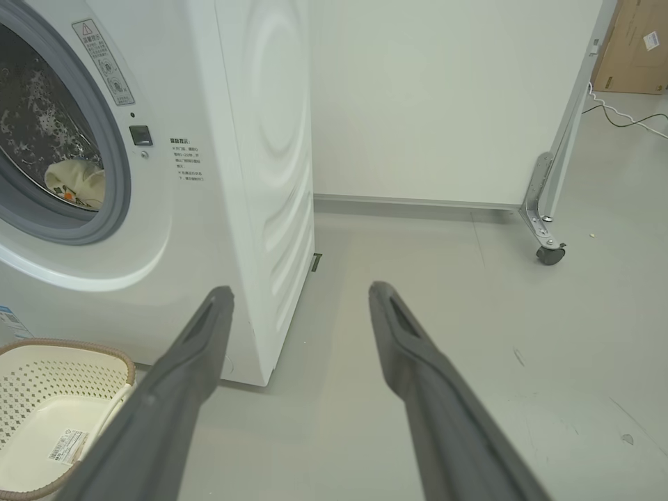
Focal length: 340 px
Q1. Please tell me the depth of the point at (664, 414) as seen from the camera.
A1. about 619 mm

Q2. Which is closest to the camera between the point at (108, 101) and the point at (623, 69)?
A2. the point at (108, 101)

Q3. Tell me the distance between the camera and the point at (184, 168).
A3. about 359 mm

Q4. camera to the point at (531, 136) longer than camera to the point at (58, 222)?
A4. yes

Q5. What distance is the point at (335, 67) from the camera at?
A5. about 884 mm

